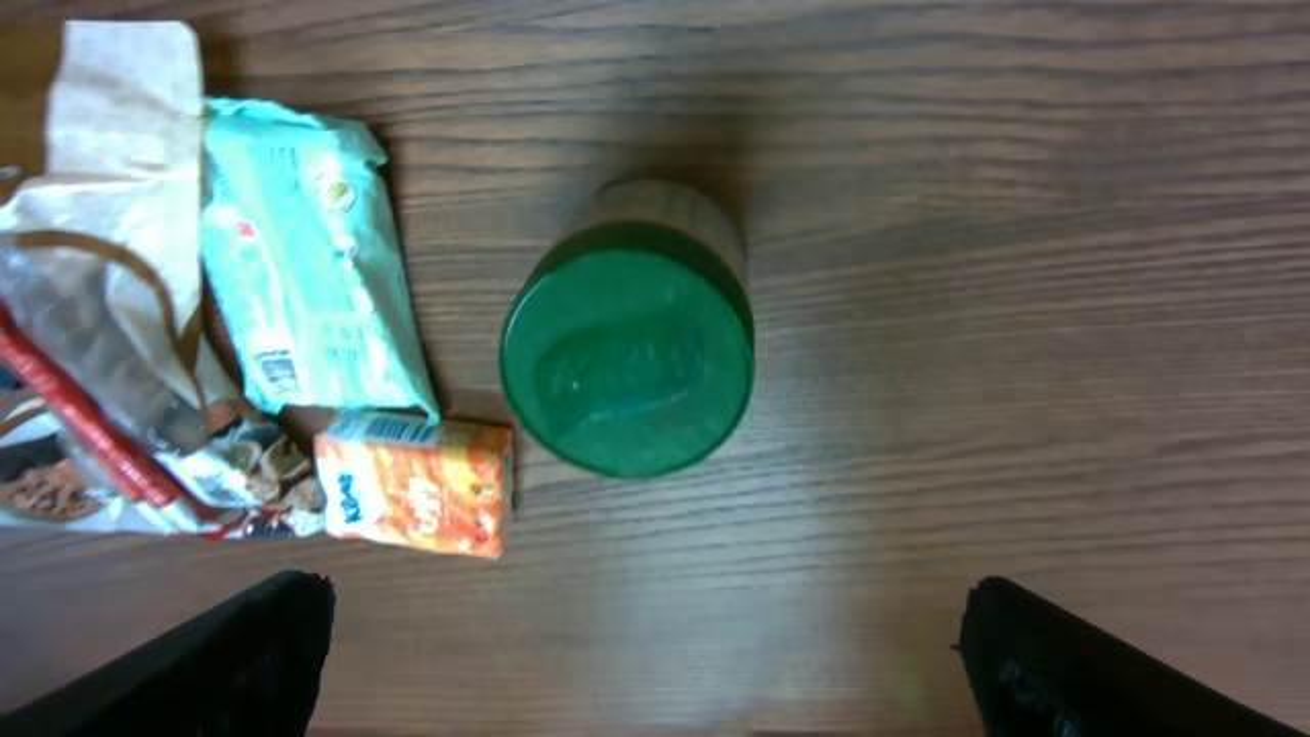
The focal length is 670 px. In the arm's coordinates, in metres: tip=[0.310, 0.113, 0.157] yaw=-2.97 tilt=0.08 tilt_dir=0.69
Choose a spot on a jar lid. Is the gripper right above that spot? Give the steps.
Jar lid: pixel (629, 326)
Spot straight below the gripper: (673, 359)
Offset right in the picture ≈ -0.011 m
Offset up in the picture ≈ 0.008 m
Picture right, in the arm's axes = (cos(yaw), sin(yaw)) = (cos(-2.97), sin(-2.97)) = (-0.985, -0.171)
Picture up, in the arm's axes = (-sin(yaw), cos(yaw)) = (0.171, -0.985)
Move = offset right × picture right + offset up × picture up = -0.011 × (-0.985, -0.171) + 0.008 × (0.171, -0.985) = (0.012, -0.006) m
Target = tip + move = (0.310, 0.113) + (0.012, -0.006) = (0.322, 0.107) m
Length of the move = √(0.012² + (-0.006)²) = 0.013 m
Lined up (within 0.02 m)? 0.013 < 0.02, so yes
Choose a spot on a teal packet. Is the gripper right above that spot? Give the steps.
Teal packet: pixel (301, 258)
Spot straight below the gripper: (673, 359)
Offset right in the picture ≈ -0.130 m
Offset up in the picture ≈ 0.003 m
Picture right, in the arm's axes = (cos(yaw), sin(yaw)) = (cos(-2.97), sin(-2.97)) = (-0.985, -0.171)
Picture up, in the arm's axes = (-sin(yaw), cos(yaw)) = (0.171, -0.985)
Move = offset right × picture right + offset up × picture up = -0.130 × (-0.985, -0.171) + 0.003 × (0.171, -0.985) = (0.129, 0.019) m
Target = tip + move = (0.310, 0.113) + (0.129, 0.019) = (0.439, 0.132) m
Length of the move = √(0.129² + 0.019²) = 0.130 m
Lined up (within 0.02 m)? 0.130 ≥ 0.02, so no
